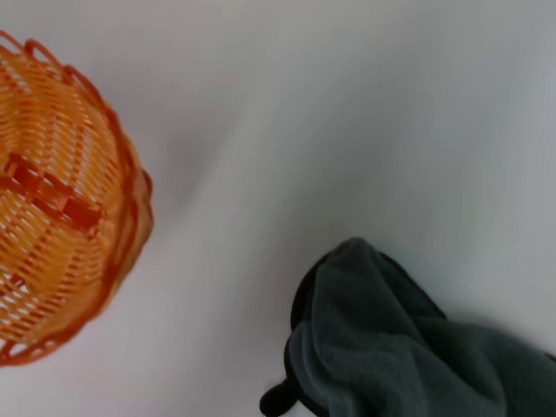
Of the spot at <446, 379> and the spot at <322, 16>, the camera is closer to the spot at <446, 379>.
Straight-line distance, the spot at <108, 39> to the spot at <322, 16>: 16.0 cm.
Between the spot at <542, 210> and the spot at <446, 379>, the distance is 13.1 cm.
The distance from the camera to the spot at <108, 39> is 40.8 cm.
